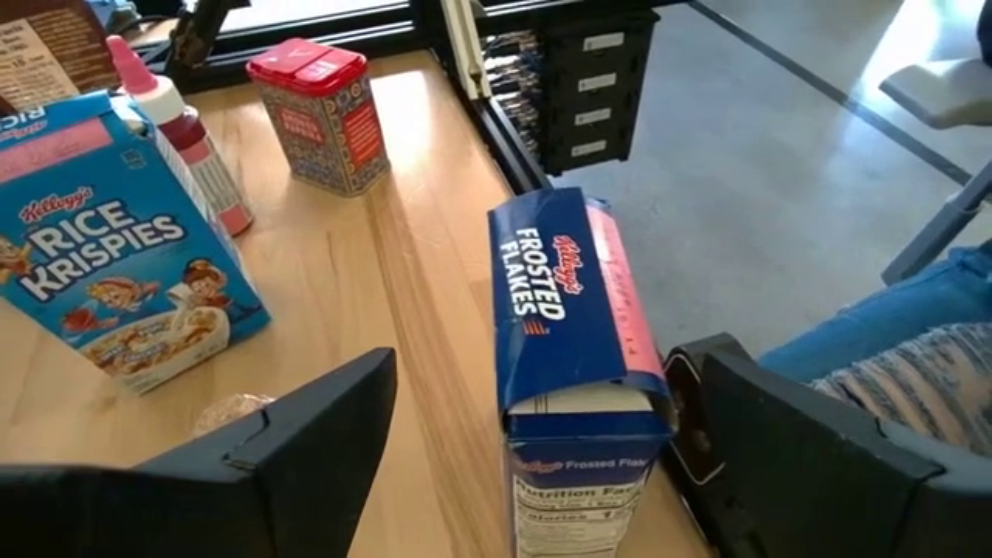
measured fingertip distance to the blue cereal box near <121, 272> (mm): 198
